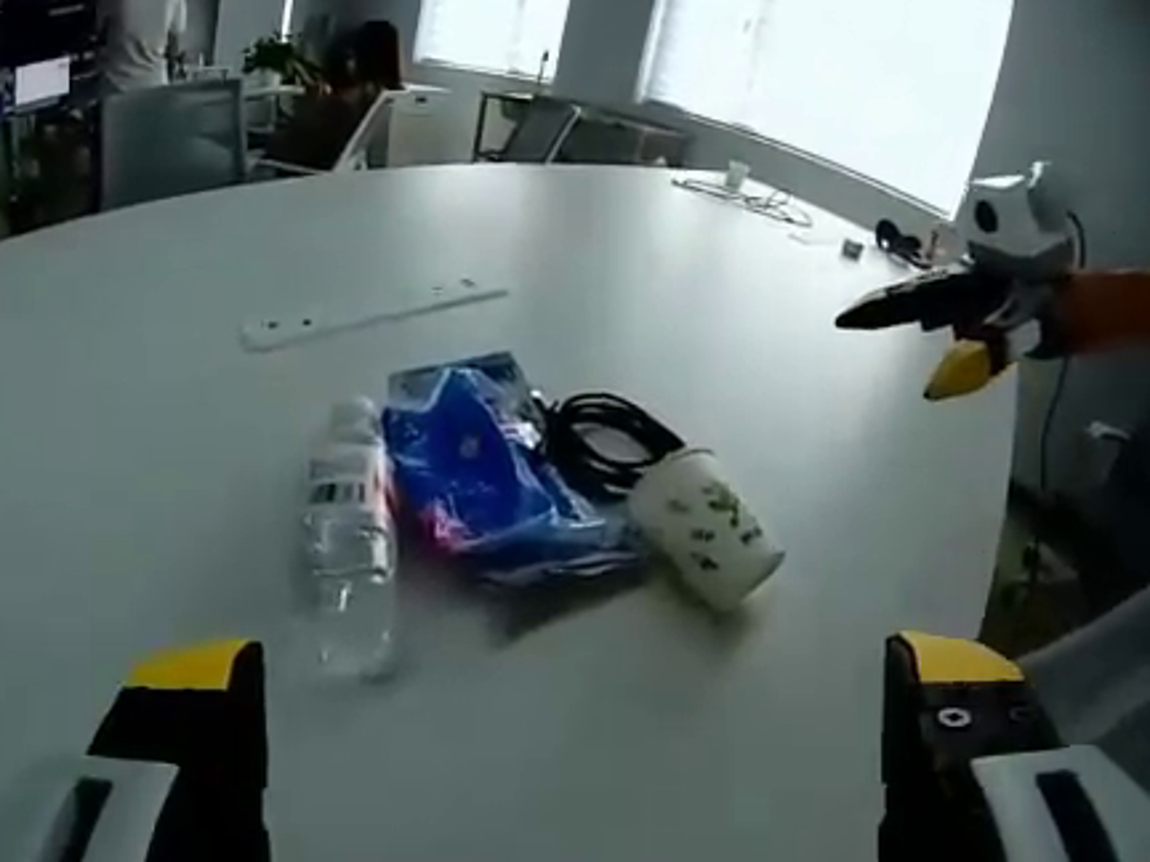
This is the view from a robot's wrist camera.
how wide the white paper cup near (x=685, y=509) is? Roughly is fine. Somewhere near 51 mm.
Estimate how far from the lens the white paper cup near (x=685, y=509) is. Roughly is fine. Approximately 308 mm.
